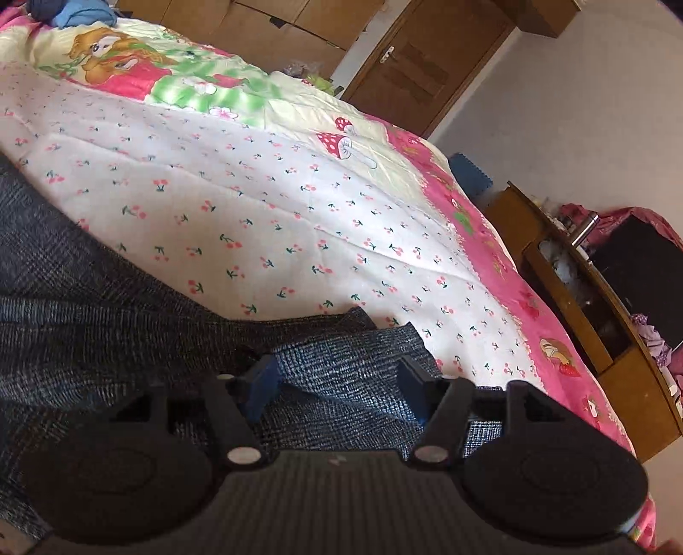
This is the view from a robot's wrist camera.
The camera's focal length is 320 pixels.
Taking the bedspread near (265, 205) as the reference, the spot at (446, 82) is farther away by 1947 mm.
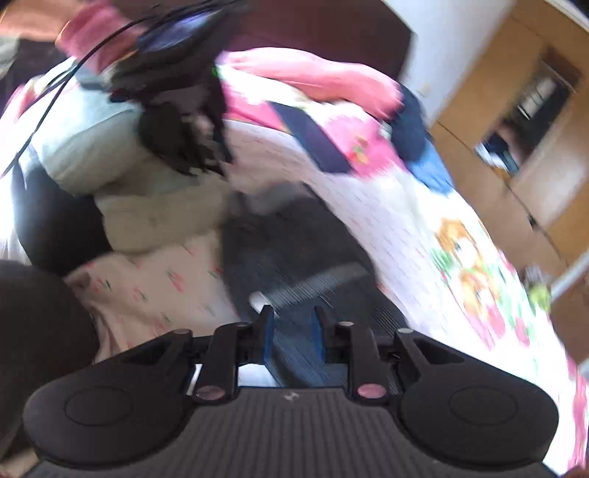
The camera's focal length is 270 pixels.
Taking the spot at (404, 464) as the reference, the spot at (71, 268) is farther away by 153 mm.
